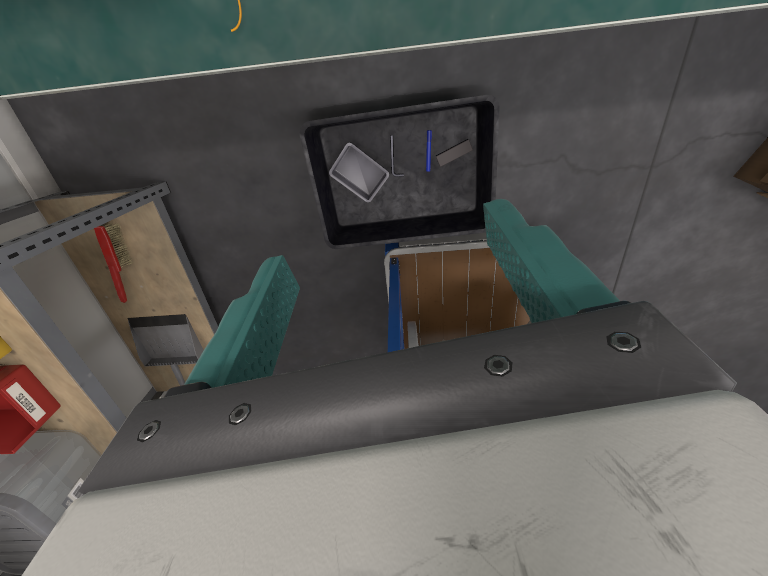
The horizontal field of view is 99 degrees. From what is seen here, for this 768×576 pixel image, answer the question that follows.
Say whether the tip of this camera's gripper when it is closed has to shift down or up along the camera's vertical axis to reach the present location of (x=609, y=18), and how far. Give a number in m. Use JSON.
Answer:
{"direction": "up", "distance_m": 0.223}

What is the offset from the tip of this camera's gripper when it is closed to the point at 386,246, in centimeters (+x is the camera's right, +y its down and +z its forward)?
(0.8, -12.4, 98.1)

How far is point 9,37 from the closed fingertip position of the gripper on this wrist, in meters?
0.45

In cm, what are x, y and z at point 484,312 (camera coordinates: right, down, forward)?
(36.1, 8.8, 118.8)

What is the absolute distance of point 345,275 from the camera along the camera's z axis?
1298mm

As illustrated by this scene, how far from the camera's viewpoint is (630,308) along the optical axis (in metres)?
0.06

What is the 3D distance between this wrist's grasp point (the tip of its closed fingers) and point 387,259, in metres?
0.94

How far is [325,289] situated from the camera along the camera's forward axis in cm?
133.4

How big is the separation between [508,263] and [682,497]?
0.287 feet

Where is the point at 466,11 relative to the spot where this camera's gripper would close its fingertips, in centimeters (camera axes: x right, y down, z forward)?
(7.3, -22.9, 14.4)

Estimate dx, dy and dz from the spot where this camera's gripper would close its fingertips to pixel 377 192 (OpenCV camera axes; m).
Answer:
(-0.022, -0.306, 0.971)

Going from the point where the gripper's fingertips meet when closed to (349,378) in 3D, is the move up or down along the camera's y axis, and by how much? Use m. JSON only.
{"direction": "down", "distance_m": 0.036}

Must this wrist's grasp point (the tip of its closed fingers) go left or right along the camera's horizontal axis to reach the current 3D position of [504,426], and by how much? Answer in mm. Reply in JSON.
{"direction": "right", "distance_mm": 18}

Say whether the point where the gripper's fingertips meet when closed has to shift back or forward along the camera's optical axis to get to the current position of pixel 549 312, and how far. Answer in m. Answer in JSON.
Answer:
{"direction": "back", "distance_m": 0.066}

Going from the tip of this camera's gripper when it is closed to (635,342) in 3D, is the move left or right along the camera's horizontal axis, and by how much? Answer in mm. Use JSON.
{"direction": "right", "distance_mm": 41}

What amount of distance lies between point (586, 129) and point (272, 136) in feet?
3.19

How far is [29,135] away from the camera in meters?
1.06

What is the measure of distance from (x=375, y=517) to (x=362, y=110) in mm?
1114

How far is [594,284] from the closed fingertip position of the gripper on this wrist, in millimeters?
88

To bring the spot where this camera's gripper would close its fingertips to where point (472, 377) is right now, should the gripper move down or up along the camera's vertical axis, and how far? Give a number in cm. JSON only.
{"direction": "down", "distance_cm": 3.4}
